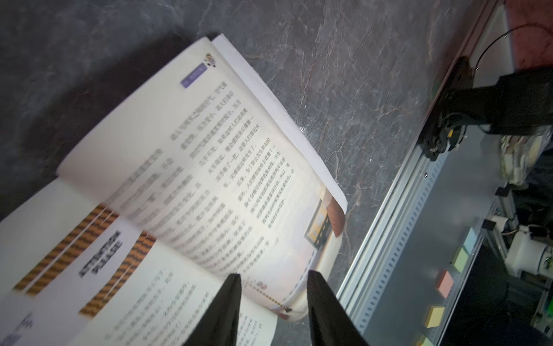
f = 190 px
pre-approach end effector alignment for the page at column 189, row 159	Left by 6 cm; up by 3 cm.
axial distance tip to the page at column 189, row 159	7 cm.
